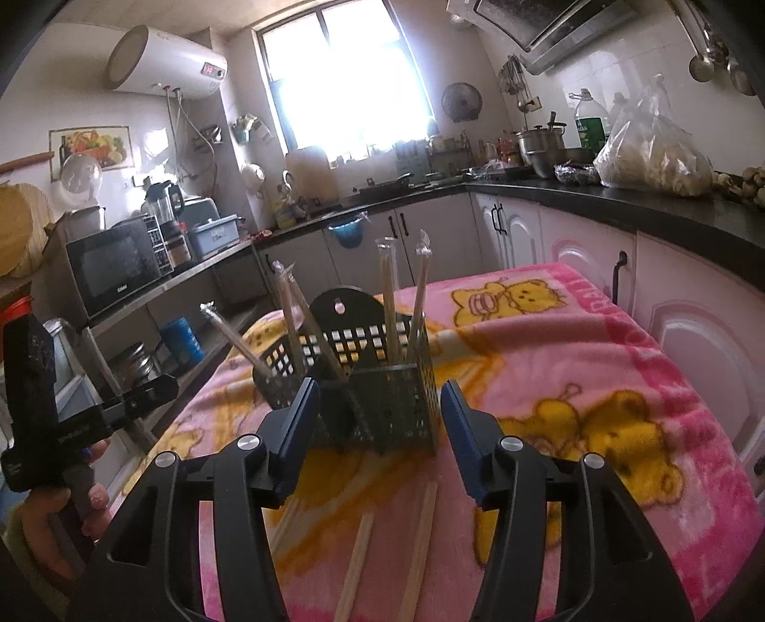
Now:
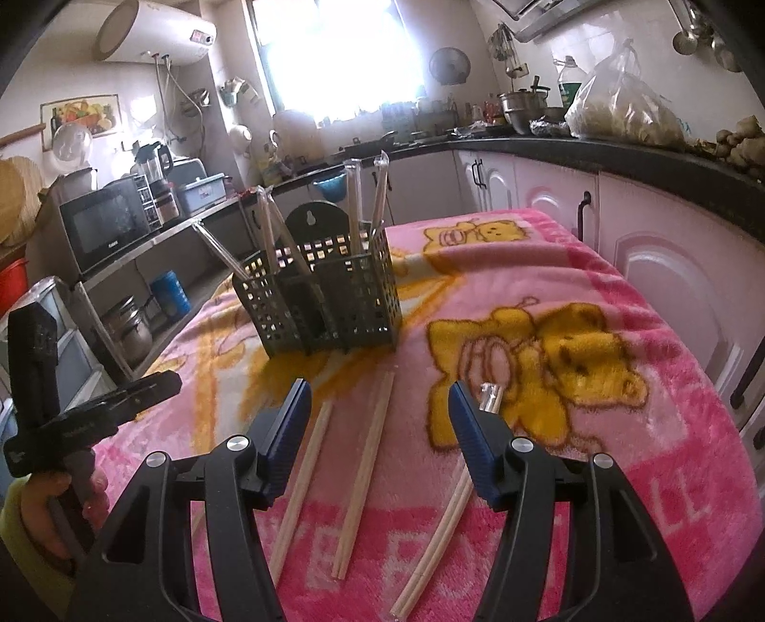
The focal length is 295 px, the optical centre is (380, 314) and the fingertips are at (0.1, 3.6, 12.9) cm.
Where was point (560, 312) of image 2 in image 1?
[605, 404]
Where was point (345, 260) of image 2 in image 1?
[385, 370]
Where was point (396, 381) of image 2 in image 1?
[439, 492]
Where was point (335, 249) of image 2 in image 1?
[368, 342]
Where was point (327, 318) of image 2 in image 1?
[361, 422]
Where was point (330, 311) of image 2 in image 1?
[365, 416]
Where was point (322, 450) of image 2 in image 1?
[365, 565]
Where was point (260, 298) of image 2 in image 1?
[285, 394]
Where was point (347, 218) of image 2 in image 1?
[382, 310]
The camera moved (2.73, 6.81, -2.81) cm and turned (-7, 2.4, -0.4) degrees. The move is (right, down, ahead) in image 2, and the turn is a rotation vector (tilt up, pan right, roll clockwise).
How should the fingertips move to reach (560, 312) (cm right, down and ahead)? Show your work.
In image 1: (605, 404)
Lens distortion: too large to triangulate
Estimated depth ~ 27.8 cm
Right of the camera ~ 19.6 cm
Down from the camera ~ -0.2 cm
From the fingertips = (right, down, depth) - fingertips = (19.6, -0.2, 27.8) - (0.1, 3.6, 12.9) = (19.5, -3.8, 14.9) cm
Between the fingers? no
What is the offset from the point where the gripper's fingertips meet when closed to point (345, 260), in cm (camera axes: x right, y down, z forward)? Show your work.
In image 1: (385, 370)
Lens distortion: small
Without the rotation = (385, 370) rotated by (7, -2.4, 0.4) degrees = (372, 333)
Shift in y = 333 - 260 = 73 px
Pixels from centre = 333 - 314 = 19 px
Depth = (focal length * move down - pixels from centre * move ahead) / shift = (295 * 6.81 - 19 * (-2.81)) / 73 = (2008.95 - (-53.39)) / 73 = 2062.34 / 73 = 28.3 cm
Right of the camera = (x - centre x) * depth / focal length = (345 - 380) * 28.3 / 295 = -3.4 cm
Down from the camera = (y - centre y) * depth / focal length = (260 - 314) * 28.3 / 295 = -5.2 cm
From the fingertips = (right, down, depth) - fingertips = (-3.4, -5.2, 28.3) - (0.1, 3.6, 12.9) = (-3.5, -8.8, 15.4) cm
Between the fingers? no
